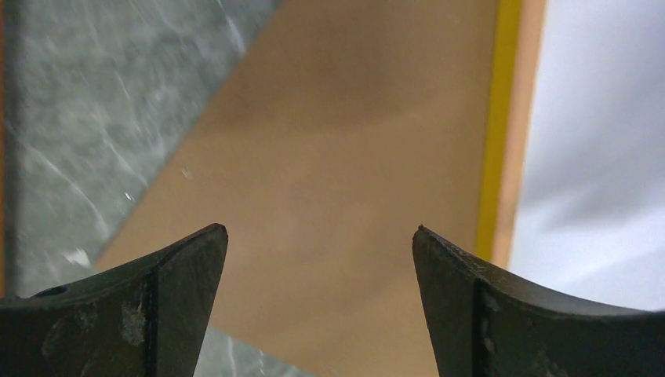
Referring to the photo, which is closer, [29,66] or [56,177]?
[29,66]

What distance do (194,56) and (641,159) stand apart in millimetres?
316

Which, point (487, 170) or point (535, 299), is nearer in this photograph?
point (535, 299)

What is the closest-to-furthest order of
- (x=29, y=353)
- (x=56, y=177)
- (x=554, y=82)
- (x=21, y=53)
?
(x=29, y=353) < (x=21, y=53) < (x=56, y=177) < (x=554, y=82)

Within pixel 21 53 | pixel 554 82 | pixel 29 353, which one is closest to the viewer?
pixel 29 353

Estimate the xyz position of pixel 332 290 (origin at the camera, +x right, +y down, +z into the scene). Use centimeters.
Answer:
(0.0, 7.4, 24.9)

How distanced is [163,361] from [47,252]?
169 millimetres

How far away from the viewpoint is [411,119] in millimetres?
210

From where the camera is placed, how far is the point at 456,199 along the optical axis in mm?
236

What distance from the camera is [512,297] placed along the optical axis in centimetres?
7.2

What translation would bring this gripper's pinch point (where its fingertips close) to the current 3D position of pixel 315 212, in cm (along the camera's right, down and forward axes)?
(-0.4, -0.3, 7.4)

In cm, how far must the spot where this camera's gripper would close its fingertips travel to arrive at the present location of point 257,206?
7.9

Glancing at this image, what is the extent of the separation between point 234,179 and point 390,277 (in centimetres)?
13.4

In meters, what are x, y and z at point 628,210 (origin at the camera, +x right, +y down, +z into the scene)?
(0.236, 0.016, 0.266)

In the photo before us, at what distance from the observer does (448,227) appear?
243 millimetres

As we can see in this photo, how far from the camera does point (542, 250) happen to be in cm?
26.4

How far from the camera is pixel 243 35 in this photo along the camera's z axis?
180 mm

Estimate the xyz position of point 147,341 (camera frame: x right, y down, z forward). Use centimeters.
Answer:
(-4.7, 3.9, 8.6)

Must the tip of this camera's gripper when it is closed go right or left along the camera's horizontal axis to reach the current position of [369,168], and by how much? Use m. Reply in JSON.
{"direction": "right", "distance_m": 0.031}

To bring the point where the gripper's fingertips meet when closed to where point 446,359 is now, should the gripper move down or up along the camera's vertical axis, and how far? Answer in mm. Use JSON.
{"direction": "down", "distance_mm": 35}

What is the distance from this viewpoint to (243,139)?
0.654 ft

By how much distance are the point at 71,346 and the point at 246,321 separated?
7.80 inches

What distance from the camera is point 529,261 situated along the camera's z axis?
0.871 ft

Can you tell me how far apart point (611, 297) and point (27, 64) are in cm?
45.7

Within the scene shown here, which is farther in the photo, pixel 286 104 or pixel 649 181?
pixel 649 181

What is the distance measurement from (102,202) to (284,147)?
113 mm

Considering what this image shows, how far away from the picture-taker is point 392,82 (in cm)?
20.0
